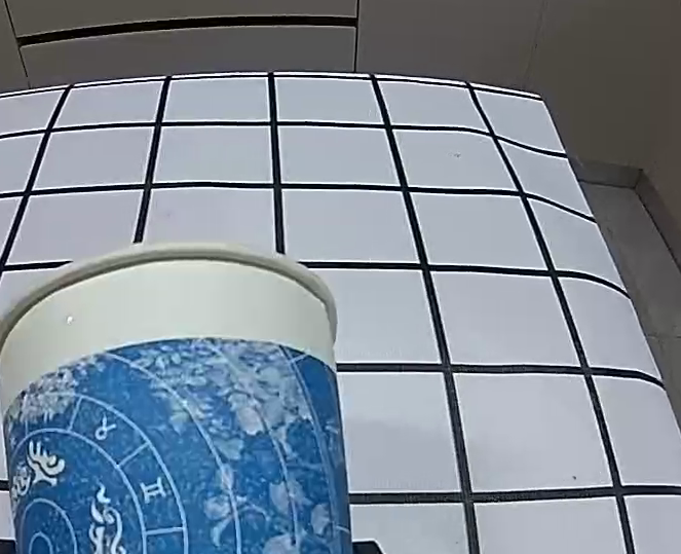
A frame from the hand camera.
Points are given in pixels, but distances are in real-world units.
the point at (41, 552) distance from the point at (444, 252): 16.4cm.
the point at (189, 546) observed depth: 7.7cm.
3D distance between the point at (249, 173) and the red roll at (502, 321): No red roll in this image.
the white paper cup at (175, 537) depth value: 7.7cm.
